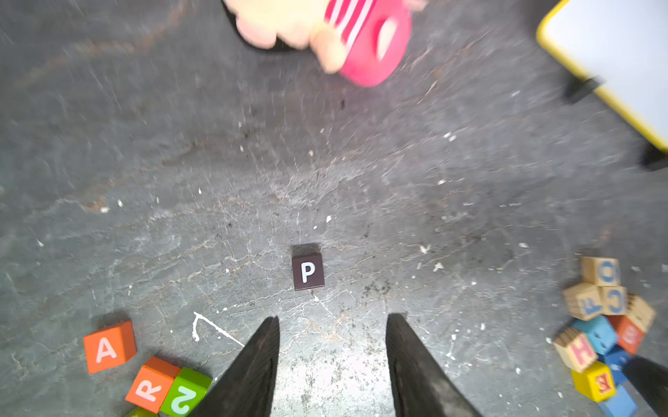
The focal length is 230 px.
> Which way, right or left in the camera's view, would the cube @ 599,268 move if kicked on the side turned away from the orange block @ 156,375?
left
> In the picture, is moving to the orange block @ 156,375 from the centre a move towards or away from the left edge?
towards
> Which of the orange block @ 156,375 or the cube @ 599,268 leaves more empty space between itself and the top of the image?
the orange block
